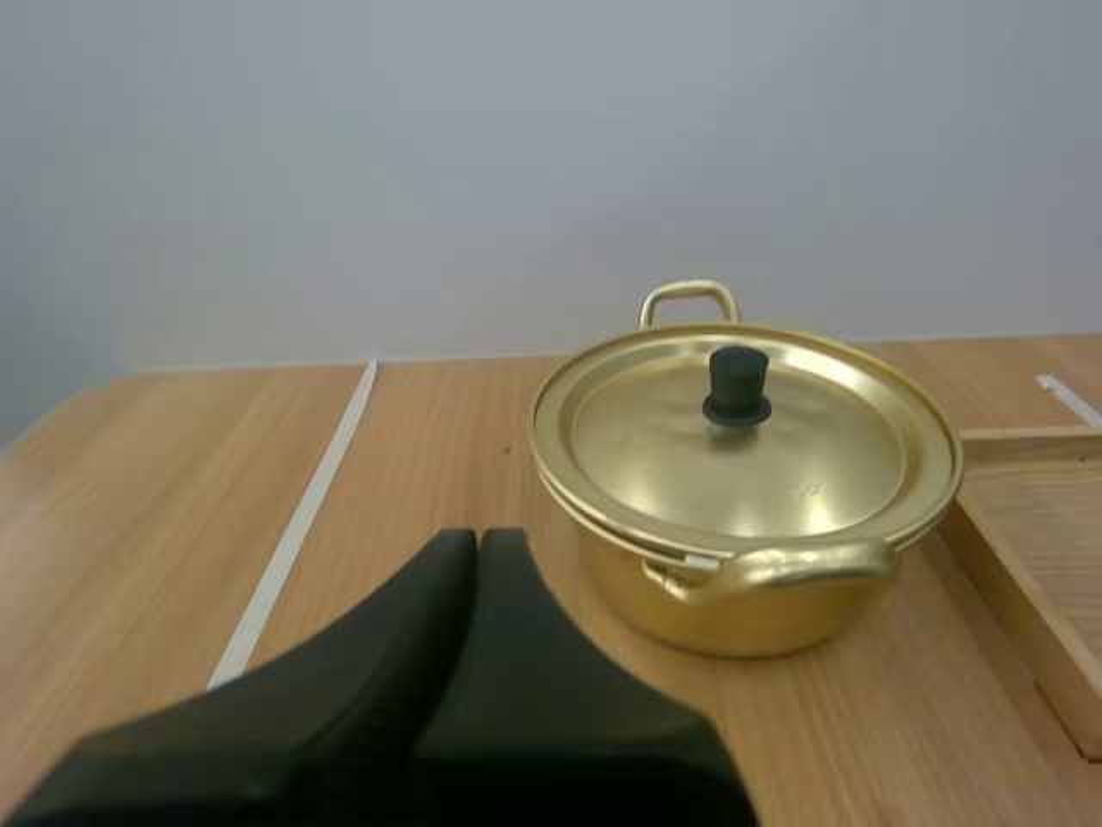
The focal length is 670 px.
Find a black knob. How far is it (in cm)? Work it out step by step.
Position in the image: (736, 404)
Edges: (736, 347), (736, 426)
Apparent size = 426 - 347 = 79 px
True size ≈ 3.2 cm
Depth = focal length × true size / apparent size = 670 × 3.2 / 79 = 27.1 cm
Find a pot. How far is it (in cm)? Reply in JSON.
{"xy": [748, 474], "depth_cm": 24.5}
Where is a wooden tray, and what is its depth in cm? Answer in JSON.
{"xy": [1023, 524], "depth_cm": 30.6}
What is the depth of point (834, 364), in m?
0.314
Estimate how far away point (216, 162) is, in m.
0.419
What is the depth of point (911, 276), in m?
0.456
